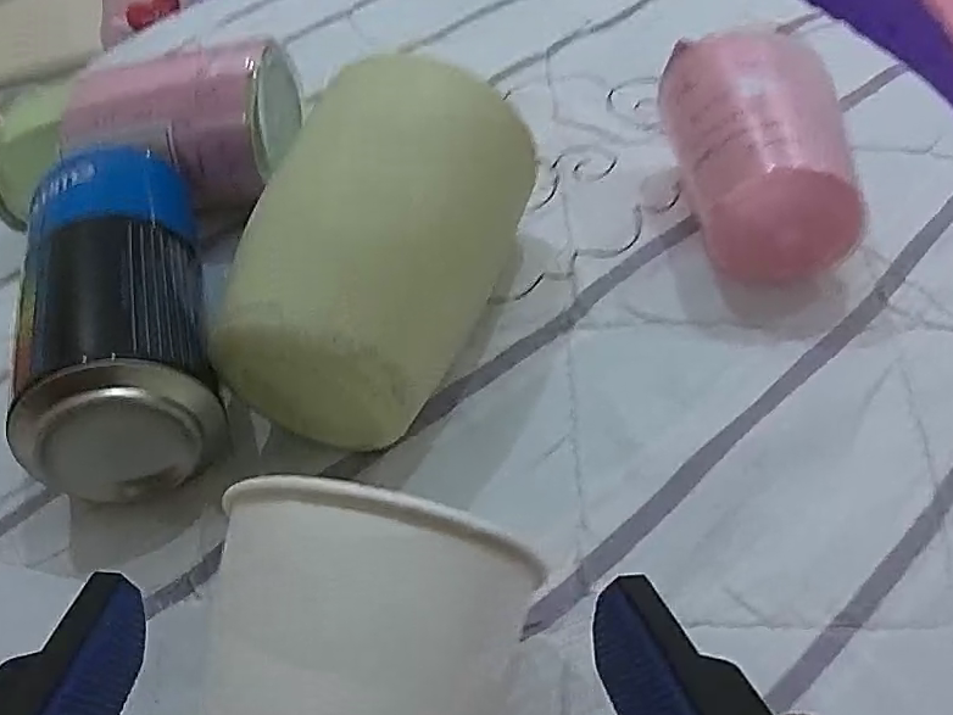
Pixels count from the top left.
The pale green cup at (x=375, y=243) measures 7 cm across.
The longest visible dimension of the pale green cup at (x=375, y=243) is 12 cm.
From where the picture was taken, the white paper cup at (x=368, y=616) is about 13 cm away.
Looking through the camera, the pale green cup at (x=375, y=243) is about 19 cm away.
